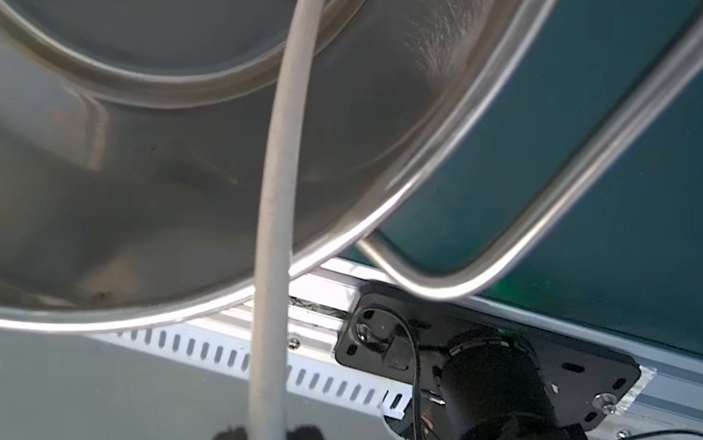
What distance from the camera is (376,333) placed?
37.0 centimetres

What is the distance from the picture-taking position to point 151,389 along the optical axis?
0.401 metres

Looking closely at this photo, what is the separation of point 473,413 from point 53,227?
0.857 feet

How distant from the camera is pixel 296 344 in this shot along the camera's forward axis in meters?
0.378

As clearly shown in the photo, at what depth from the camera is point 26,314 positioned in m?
0.141

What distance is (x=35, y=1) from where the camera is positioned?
23.8cm

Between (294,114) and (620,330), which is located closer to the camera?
(294,114)

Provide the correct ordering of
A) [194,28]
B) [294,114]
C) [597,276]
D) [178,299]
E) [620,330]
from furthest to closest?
[620,330]
[597,276]
[194,28]
[178,299]
[294,114]

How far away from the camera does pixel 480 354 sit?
0.371 metres

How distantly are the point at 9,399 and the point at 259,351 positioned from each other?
0.441 meters

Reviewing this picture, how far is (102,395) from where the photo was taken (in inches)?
15.88

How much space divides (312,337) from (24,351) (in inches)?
9.26

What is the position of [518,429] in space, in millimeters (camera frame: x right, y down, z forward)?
(90, 110, 321)

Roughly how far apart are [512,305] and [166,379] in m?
0.264

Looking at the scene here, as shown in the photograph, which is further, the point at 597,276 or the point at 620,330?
the point at 620,330

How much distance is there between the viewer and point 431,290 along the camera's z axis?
133mm

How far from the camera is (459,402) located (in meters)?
0.339

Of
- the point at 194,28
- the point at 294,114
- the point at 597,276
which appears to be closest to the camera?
the point at 294,114

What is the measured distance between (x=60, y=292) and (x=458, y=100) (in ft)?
0.442

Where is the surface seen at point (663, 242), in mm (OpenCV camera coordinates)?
(184, 11, 353)

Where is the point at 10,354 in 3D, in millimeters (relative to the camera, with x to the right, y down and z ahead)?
(-278, 103, 375)

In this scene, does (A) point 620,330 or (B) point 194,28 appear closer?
(B) point 194,28

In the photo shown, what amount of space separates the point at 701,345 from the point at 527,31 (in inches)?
14.70
